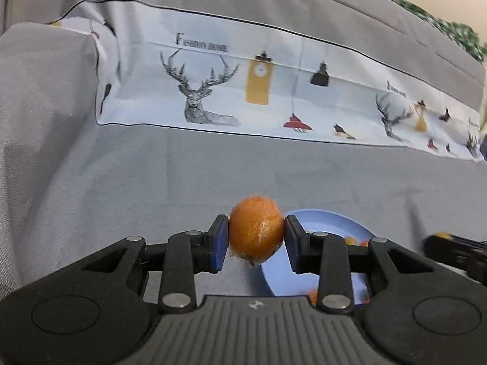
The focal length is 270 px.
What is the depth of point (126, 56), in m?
0.506
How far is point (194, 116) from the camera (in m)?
0.575
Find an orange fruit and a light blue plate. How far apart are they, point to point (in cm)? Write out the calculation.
Orange fruit: pixel (257, 221), depth ~ 14.3 cm
Light blue plate: pixel (283, 281), depth ~ 28.7 cm
Offset across the image ~ 11.2 cm
Depth offset = 28.7 - 14.3 = 14.4 cm
Total distance = sqrt(offset across the image**2 + depth offset**2) = sqrt(11.2**2 + 14.4**2) = 18.2 cm
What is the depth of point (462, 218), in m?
0.511
